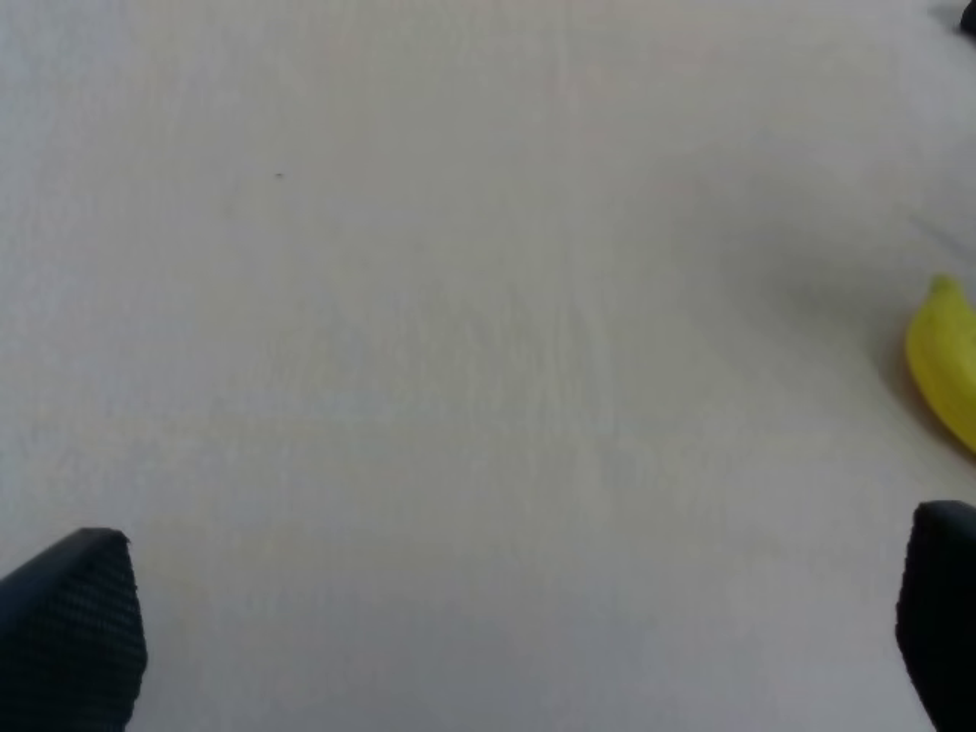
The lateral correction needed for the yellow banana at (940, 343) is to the right.
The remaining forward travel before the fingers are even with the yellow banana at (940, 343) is 10.0 inches.
